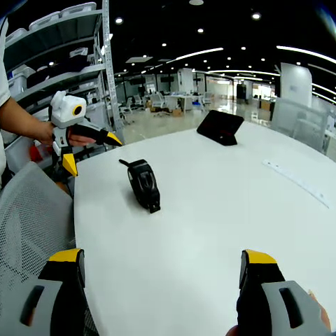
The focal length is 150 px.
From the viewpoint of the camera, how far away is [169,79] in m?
5.217

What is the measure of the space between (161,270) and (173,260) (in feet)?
0.078

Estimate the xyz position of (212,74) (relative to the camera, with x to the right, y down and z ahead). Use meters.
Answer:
(1.807, -3.797, 4.944)

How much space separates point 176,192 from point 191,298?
0.752 feet

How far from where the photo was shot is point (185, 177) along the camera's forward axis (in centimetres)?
38.4

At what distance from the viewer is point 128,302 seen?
0.134 meters

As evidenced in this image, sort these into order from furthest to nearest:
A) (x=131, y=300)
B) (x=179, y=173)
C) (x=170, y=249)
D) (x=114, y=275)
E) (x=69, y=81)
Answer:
1. (x=69, y=81)
2. (x=179, y=173)
3. (x=170, y=249)
4. (x=114, y=275)
5. (x=131, y=300)

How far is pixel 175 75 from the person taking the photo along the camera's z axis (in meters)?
5.231

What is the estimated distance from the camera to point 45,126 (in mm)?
251

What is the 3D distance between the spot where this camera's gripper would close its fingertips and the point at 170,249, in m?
0.112

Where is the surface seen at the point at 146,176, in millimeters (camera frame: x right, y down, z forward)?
(-41, 16, 286)

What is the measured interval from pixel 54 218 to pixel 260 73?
6597 millimetres

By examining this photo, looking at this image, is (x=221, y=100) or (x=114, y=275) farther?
(x=221, y=100)

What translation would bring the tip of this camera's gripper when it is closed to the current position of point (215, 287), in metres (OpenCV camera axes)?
(0.068, 0.096, 0.028)

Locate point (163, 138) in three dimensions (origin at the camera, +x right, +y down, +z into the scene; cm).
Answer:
(-2.3, -13.3, 65.5)

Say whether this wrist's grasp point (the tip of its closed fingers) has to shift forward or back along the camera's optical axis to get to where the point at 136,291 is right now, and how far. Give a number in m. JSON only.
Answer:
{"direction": "forward", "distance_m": 0.030}

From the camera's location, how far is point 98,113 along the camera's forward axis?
1101 millimetres

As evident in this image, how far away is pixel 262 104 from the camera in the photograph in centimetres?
434.8

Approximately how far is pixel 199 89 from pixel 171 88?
3.673ft

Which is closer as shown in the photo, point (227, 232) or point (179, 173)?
point (227, 232)

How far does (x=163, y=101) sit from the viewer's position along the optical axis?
4623 mm

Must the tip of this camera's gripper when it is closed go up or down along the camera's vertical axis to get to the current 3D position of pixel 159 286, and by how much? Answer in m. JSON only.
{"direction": "down", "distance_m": 0.096}

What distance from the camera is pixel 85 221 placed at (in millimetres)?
271

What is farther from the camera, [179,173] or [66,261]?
[179,173]

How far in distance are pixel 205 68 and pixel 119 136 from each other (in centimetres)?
578.8

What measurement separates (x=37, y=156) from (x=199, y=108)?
4.697 meters

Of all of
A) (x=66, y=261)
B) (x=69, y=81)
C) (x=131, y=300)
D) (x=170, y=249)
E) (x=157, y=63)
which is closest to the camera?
(x=66, y=261)
